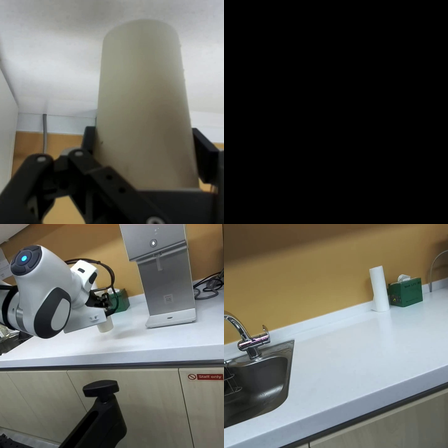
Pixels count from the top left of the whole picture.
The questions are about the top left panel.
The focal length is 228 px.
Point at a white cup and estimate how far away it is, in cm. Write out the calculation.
Pixel: (143, 93)
Edge pixels: (97, 114), (187, 101)
Size in pixels = √((187 − 97)² + (114 − 101)²) = 91 px
Actual size ≈ 6.1 cm
Distance = focal length × actual size / size in pixels = 228 × 6.1 / 91 = 15.3 cm
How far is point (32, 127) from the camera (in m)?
0.64
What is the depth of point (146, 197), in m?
0.08
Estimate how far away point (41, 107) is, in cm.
58.2
